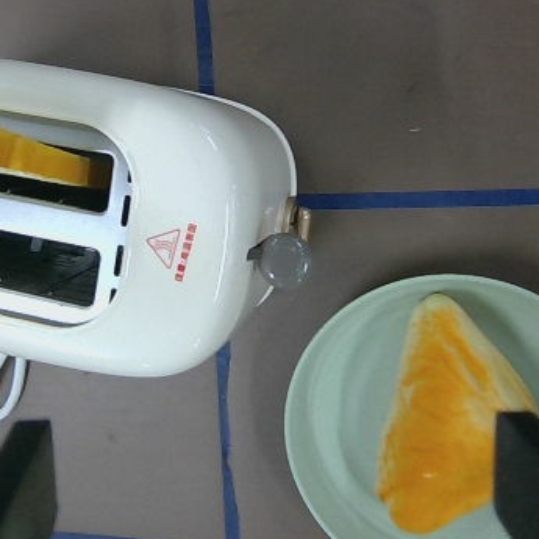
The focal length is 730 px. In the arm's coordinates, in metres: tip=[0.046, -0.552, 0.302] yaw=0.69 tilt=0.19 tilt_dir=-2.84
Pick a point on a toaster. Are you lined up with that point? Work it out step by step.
Toaster: pixel (130, 277)
Going straight down, the gripper lands at: (322, 242)
Gap right in the image ≈ -0.074 m
Gap up in the image ≈ 0.008 m, after correcting for the viewing angle (in raw pixels, the point is below the landing spot)
Image right, in the arm's axes = (cos(yaw), sin(yaw)) = (cos(0.69), sin(0.69)) = (0.771, 0.637)
Image up, in the arm's axes = (-sin(yaw), cos(yaw)) = (-0.637, 0.771)
Move = gap right × image right + gap up × image up = -0.074 × (0.771, 0.637) + 0.008 × (-0.637, 0.771) = (-0.062, -0.041) m
Target = tip + move = (0.046, -0.552) + (-0.062, -0.041) = (-0.016, -0.593) m
Length of the move = √((-0.062)² + (-0.041)²) = 0.074 m
Lined up (within 0.02 m)? 0.074 ≥ 0.02, so no
